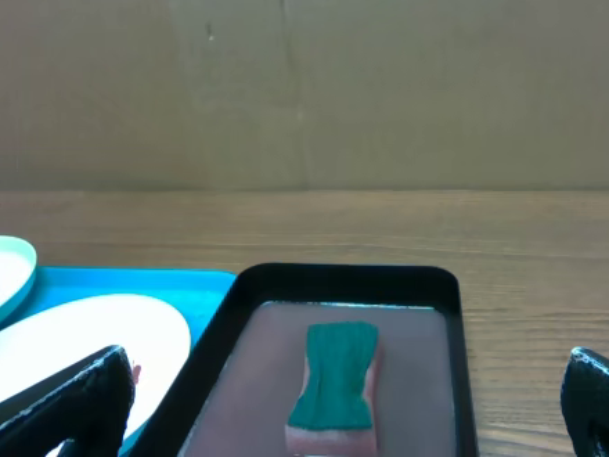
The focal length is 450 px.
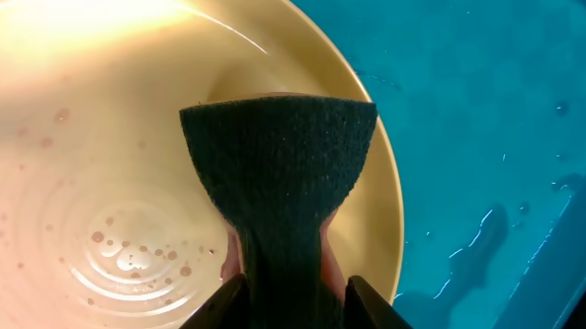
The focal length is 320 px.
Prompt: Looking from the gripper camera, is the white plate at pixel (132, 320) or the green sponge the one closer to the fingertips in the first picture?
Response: The green sponge.

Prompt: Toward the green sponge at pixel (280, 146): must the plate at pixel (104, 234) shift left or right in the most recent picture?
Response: Right.

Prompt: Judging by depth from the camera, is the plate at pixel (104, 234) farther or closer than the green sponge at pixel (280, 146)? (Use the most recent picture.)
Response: Farther.

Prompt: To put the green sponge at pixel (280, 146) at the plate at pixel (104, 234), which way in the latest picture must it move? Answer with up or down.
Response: Down.

